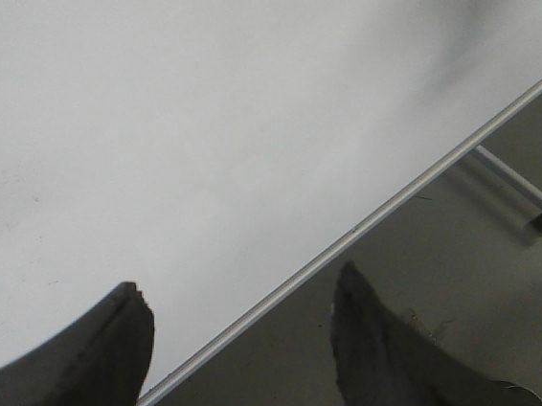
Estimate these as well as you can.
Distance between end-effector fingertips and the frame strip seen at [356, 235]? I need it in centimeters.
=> 38.7 cm.
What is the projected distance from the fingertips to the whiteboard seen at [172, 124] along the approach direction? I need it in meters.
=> 0.271 m.
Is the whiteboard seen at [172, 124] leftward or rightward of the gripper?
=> Left.
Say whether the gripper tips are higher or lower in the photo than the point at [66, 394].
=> Higher.
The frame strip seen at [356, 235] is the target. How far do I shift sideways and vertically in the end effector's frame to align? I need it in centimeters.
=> Right by 12.4 cm, down by 12.2 cm.
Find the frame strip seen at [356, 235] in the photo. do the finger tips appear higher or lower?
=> Lower.
